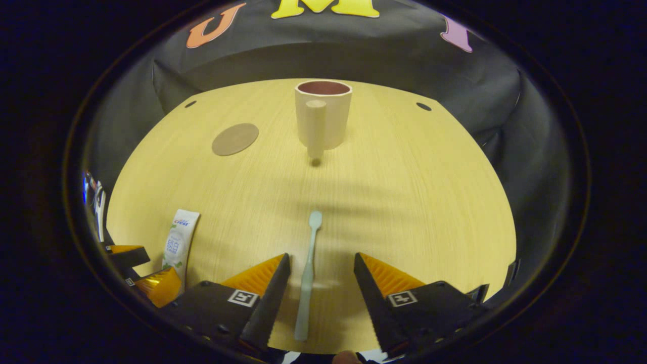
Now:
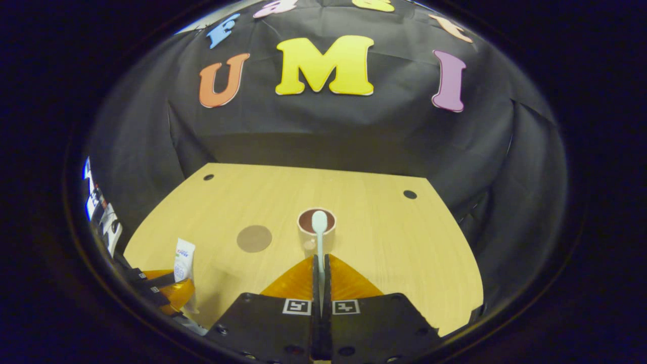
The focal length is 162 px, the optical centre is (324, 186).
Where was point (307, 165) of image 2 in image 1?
[304, 75]
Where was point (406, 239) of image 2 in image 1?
[431, 143]
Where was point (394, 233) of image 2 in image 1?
[417, 135]
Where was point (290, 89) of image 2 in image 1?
[288, 13]
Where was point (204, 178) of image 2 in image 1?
[185, 106]
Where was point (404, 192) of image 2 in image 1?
[417, 103]
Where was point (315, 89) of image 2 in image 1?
[316, 10]
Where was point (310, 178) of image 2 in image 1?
hidden
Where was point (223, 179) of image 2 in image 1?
[206, 100]
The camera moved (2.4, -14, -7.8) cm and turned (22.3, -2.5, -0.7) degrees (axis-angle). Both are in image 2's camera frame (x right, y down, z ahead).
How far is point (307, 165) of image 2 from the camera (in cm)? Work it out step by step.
In image 1: (304, 75)
Lens distortion: too large to triangulate
Depth by eye: about 64.8 cm
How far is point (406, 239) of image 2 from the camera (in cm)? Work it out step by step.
In image 1: (431, 143)
Lens distortion: too large to triangulate
Depth by eye: about 35.1 cm
